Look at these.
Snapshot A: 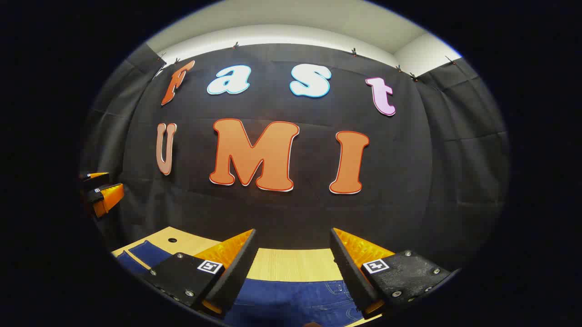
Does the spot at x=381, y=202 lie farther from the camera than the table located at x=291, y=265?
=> Yes
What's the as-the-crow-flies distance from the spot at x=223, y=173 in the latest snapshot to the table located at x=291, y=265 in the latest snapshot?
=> 0.55 meters
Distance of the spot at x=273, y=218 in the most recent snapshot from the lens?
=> 0.61 meters
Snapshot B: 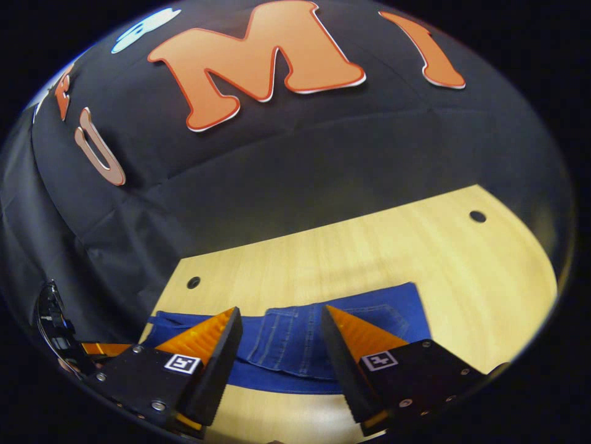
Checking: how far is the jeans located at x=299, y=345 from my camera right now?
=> 0.27 meters
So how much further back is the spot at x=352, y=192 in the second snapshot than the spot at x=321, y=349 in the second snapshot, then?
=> 0.21 meters
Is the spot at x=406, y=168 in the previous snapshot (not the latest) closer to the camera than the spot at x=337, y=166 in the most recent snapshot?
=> No
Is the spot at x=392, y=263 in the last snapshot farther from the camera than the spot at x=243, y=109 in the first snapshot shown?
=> No
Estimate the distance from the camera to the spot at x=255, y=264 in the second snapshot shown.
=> 0.53 meters
